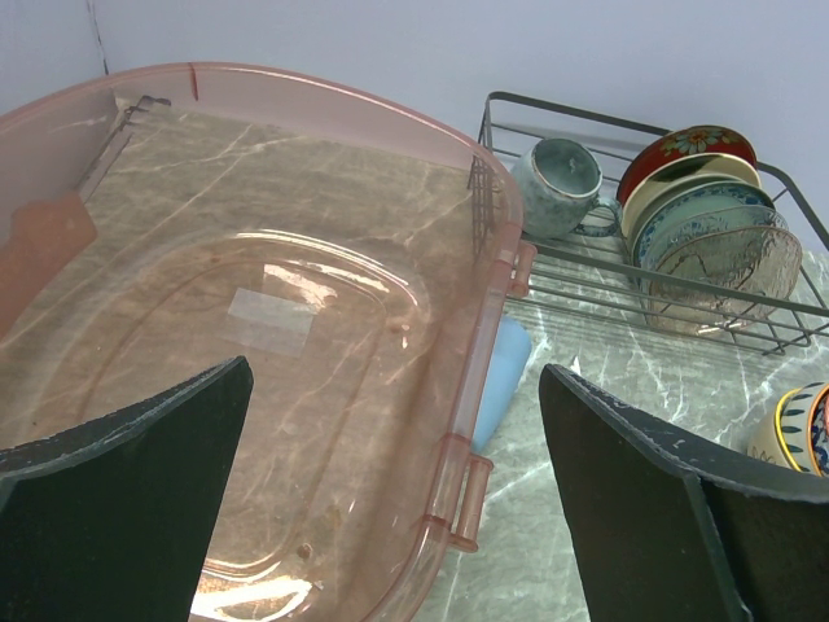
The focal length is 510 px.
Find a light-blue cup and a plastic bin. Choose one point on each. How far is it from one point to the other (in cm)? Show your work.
Light-blue cup: pixel (557, 175), depth: about 54.2 cm
Plastic bin: pixel (205, 213), depth: about 51.5 cm
Offset in the image plane: about 37.0 cm
Depth offset = 54.2 - 51.5 = 2.7 cm
Total distance = sqrt(offset in the image plane^2 + depth offset^2) = sqrt(37.0^2 + 2.7^2) = 37.1 cm
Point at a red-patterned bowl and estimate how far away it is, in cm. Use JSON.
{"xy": [713, 139], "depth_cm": 55.7}
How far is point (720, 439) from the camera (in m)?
0.495
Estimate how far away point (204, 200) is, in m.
0.525
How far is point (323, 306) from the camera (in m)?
0.479
